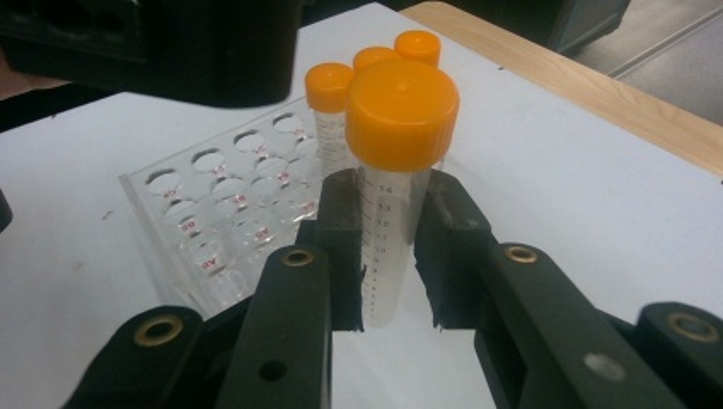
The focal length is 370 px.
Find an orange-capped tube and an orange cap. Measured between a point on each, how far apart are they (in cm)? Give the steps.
Orange-capped tube: at (418, 45), depth ≈ 16.1 cm
Orange cap: at (329, 75), depth ≈ 14.5 cm
Gap in the image plane ≈ 4.2 cm
Depth gap = 16.1 - 14.5 = 1.6 cm
Distance = sqrt(gap in the image plane^2 + depth gap^2) = sqrt(4.2^2 + 1.6^2) = 4.5 cm
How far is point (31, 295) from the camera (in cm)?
21.9
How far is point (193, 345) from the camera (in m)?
0.056
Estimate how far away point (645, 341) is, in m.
0.060
